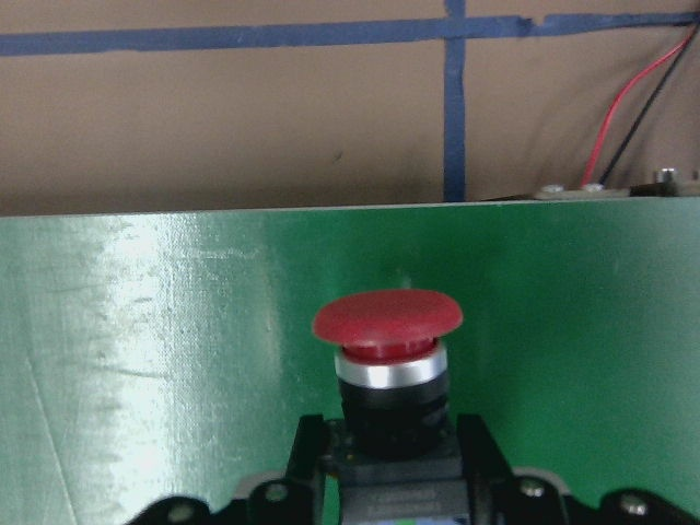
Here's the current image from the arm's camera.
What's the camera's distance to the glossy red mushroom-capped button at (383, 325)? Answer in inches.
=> 5.3 inches
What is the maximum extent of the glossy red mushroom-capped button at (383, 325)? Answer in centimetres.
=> 4.1 centimetres
